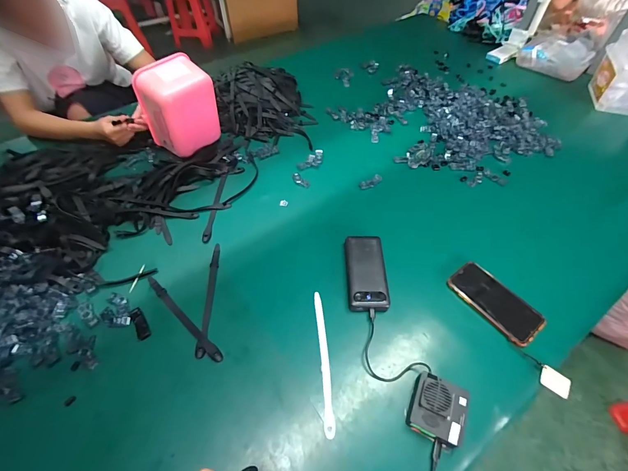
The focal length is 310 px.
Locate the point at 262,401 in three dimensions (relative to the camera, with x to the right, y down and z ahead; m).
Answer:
(-0.079, 0.254, 0.478)

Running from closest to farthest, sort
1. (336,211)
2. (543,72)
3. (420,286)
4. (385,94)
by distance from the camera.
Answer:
(420,286), (336,211), (385,94), (543,72)

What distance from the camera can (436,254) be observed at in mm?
647

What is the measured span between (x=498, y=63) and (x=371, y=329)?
3.845 feet

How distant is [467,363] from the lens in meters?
0.52

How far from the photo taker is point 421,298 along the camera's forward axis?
22.92 inches

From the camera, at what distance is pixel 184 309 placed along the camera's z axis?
0.56m

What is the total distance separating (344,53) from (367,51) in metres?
0.09

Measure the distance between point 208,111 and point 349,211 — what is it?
0.42 m

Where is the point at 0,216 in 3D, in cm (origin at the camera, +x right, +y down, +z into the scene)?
(-62.8, -3.7, 62.4)

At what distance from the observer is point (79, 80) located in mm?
960

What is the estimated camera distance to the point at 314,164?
2.628 ft

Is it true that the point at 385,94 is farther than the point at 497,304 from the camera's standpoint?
Yes

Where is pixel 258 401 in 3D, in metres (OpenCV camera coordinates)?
(-0.085, 0.254, 0.478)

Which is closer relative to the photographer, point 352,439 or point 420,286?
point 352,439

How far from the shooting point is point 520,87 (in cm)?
105.9

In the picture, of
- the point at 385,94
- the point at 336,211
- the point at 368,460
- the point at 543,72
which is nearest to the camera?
the point at 368,460

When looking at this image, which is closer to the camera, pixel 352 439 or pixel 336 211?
pixel 352 439

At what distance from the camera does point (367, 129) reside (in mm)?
889

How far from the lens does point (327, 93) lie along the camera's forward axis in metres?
1.02

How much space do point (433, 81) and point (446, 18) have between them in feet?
2.10

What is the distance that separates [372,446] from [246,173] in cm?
62.5

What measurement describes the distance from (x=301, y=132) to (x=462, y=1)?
117.0 centimetres
